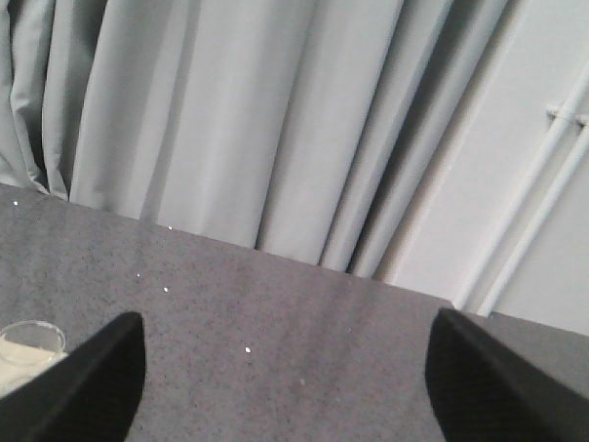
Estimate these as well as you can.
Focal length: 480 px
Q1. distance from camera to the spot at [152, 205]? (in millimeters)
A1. roughly 766 mm

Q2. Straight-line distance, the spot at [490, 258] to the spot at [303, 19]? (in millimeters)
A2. roughly 465 mm

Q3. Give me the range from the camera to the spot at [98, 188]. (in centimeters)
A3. roughly 73.0 cm

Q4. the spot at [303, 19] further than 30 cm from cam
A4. yes

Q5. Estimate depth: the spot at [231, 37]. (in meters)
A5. roughly 0.646 m

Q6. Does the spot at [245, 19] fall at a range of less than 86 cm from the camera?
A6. yes

